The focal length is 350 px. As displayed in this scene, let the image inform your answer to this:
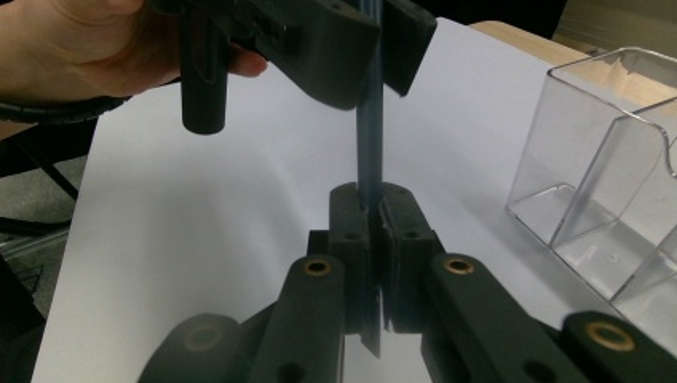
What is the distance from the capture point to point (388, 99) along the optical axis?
0.37 m

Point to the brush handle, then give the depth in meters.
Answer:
[368,134], 0.085 meters

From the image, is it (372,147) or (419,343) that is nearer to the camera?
(372,147)

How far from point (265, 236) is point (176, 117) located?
221 millimetres

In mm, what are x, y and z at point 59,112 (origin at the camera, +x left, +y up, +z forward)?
(159, 45, 197)

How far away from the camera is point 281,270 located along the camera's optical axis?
8.83 inches

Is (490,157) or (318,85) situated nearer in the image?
(318,85)

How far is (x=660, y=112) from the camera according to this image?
15.8cm

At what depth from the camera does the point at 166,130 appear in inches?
14.41

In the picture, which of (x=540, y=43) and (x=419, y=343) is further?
(x=540, y=43)

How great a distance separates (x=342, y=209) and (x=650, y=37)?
1.60m

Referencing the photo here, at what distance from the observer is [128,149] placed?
348mm

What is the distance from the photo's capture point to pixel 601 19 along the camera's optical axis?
1.28 metres

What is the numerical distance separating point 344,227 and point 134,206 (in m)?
0.26

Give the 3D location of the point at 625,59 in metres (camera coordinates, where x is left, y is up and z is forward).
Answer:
(-0.156, 0.072, 0.186)

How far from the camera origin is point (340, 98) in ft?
0.29

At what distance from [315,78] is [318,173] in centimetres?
20.6

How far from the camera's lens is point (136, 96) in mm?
433
